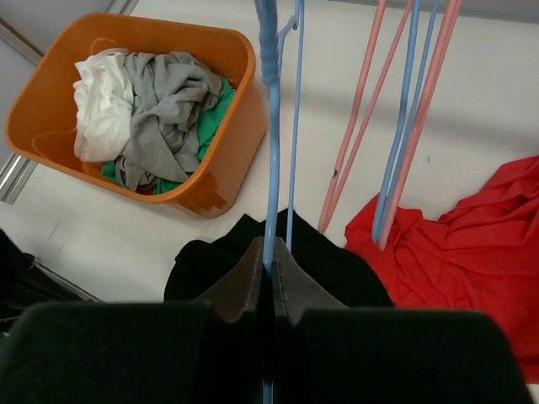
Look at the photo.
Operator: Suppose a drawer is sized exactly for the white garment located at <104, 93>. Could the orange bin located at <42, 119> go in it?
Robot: no
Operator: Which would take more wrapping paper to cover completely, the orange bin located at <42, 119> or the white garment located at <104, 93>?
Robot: the orange bin
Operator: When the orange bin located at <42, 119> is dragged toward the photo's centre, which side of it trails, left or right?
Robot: left
